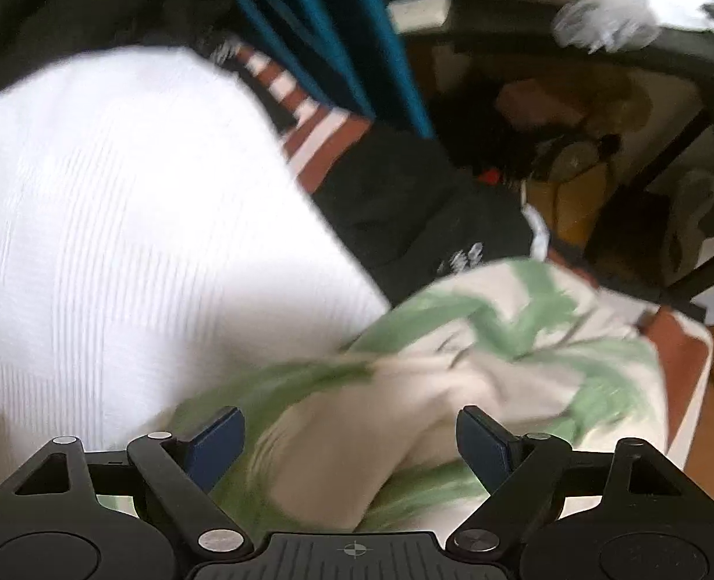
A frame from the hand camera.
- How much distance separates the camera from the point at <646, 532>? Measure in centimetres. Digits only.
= 4.8
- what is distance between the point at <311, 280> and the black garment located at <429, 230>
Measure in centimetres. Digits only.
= 8.8
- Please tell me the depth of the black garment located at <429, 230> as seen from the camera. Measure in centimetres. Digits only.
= 27.5
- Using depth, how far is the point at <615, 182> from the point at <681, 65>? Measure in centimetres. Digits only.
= 52.8
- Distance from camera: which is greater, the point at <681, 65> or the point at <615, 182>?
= point at <615, 182>
